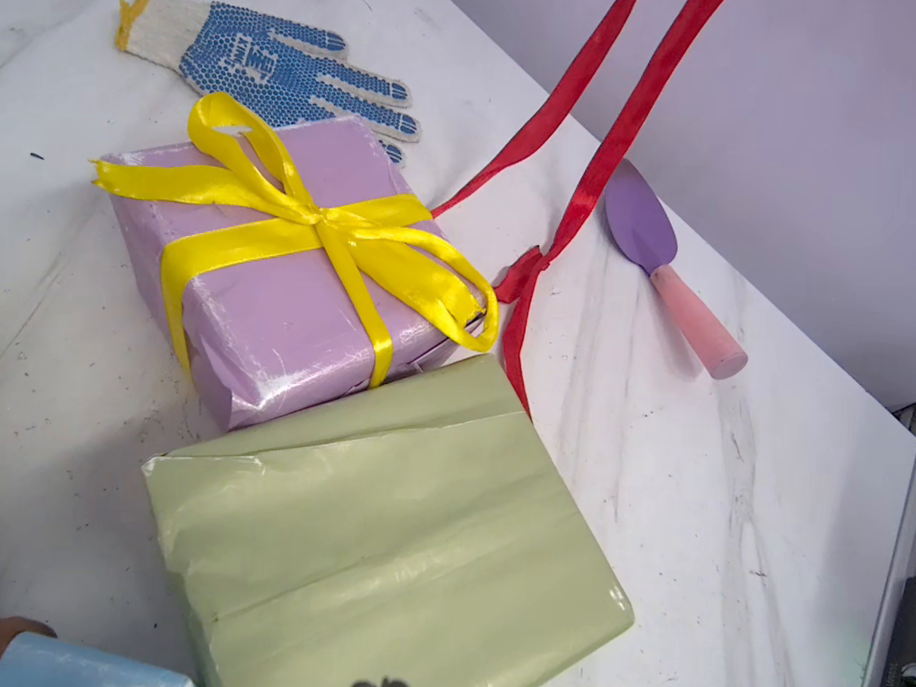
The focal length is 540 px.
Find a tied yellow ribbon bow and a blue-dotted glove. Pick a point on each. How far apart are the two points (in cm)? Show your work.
Tied yellow ribbon bow: at (370, 246), depth ≈ 25.3 cm
Blue-dotted glove: at (237, 50), depth ≈ 40.3 cm
Offset in the image plane ≈ 20.9 cm
Depth offset = 40.3 - 25.3 = 15.0 cm
Distance = √(offset in the image plane² + depth offset²) = √(20.9² + 15.0²) = 25.7 cm
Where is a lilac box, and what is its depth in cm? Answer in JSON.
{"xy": [280, 348], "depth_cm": 21.9}
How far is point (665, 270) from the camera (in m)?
0.434
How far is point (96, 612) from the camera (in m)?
0.229
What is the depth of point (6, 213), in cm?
29.6
